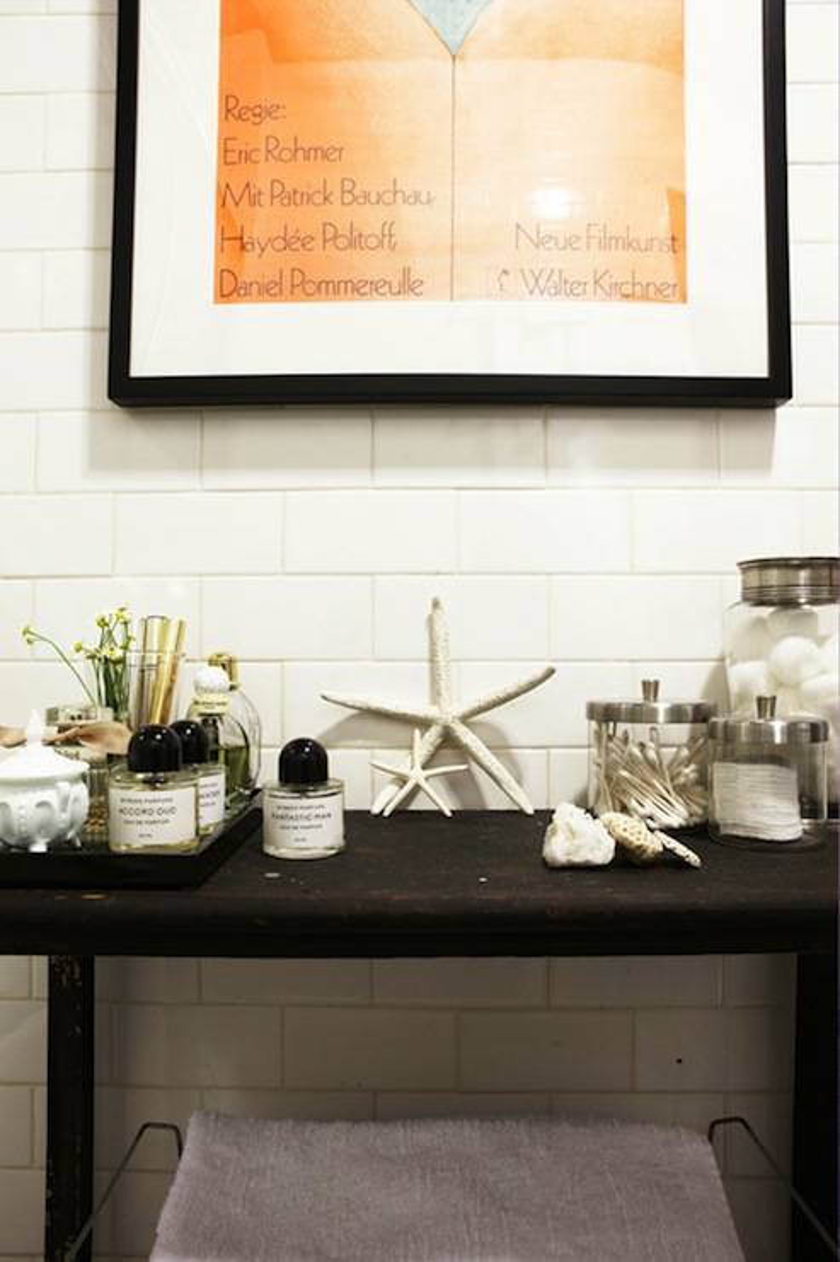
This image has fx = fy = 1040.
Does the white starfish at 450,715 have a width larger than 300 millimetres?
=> No
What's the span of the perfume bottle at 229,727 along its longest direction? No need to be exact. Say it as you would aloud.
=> One hundred nineteen millimetres
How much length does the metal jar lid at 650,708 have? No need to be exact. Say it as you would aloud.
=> One hundred millimetres
